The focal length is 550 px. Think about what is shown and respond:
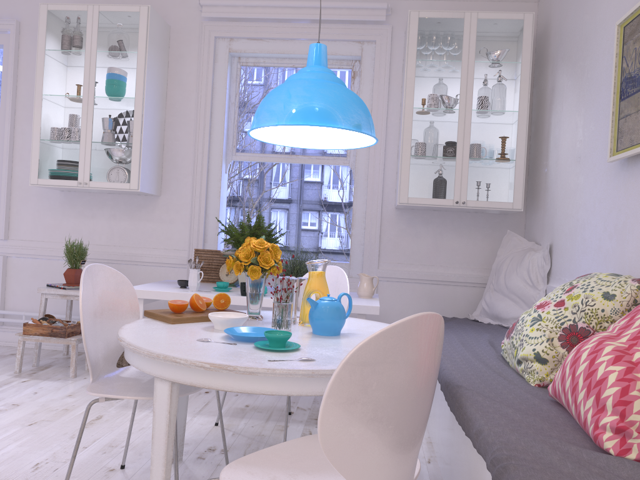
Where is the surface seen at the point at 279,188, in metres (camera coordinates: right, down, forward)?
(-0.55, -0.70, 7.57)

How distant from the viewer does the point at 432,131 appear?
12.1 feet

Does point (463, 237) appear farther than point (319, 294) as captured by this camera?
Yes

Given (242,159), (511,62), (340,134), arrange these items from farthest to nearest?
1. (242,159)
2. (511,62)
3. (340,134)

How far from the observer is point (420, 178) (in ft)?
12.1

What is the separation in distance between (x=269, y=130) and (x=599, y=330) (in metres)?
1.60

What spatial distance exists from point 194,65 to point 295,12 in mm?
869

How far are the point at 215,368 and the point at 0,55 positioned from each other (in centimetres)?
585

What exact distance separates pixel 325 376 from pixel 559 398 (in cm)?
78

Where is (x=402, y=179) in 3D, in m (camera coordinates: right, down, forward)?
(0.55, -0.41, 3.71)

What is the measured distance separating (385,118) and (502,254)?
1292 mm

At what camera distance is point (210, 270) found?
155 inches

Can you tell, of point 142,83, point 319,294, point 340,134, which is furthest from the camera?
point 142,83

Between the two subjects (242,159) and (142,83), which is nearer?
(142,83)

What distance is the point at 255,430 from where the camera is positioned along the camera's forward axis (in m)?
2.78

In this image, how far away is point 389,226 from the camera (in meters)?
4.11

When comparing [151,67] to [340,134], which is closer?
[340,134]

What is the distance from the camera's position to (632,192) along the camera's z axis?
2379 millimetres

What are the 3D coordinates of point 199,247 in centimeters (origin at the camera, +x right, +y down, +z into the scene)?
(-93, 6, 425)

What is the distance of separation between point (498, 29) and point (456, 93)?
496 millimetres

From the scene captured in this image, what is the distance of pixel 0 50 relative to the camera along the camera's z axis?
5870mm

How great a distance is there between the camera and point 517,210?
3652mm

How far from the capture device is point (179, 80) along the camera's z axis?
4.27m
